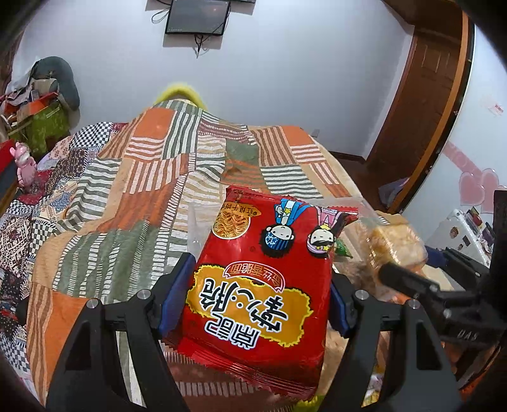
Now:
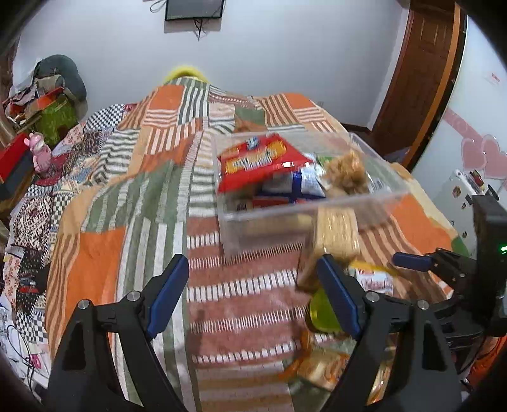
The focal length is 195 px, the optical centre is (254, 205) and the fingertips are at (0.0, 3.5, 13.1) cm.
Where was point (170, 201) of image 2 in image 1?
[143, 276]
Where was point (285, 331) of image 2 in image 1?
out of view
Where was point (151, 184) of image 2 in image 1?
[121, 253]
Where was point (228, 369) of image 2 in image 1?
out of view
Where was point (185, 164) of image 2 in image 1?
[162, 224]
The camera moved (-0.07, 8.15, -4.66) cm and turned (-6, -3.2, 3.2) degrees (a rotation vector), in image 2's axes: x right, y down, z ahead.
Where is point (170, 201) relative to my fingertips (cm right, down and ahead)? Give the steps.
In image 1: (143, 276)
Lens distortion: too large to triangulate
Depth ≈ 27.0 cm
Right of the camera ≈ -12.4 cm
Down from the camera ≈ -0.6 cm
Offset = (right, down, depth) - fingertips = (-12.4, -0.6, 27.0) - (0.0, 3.5, 13.1) = (-12.4, -4.1, 13.9) cm
Between the fingers? no
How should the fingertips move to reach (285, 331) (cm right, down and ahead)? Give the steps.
In image 1: out of view, so can't triangulate
Depth ≈ 15.5 cm
Right of the camera ≈ 2.9 cm
Down from the camera ≈ 12.0 cm
Offset = (right, down, depth) - fingertips = (2.9, 12.0, 15.5) - (0.0, 3.5, 13.1) = (2.9, 8.5, 2.4) cm
Between the fingers? no
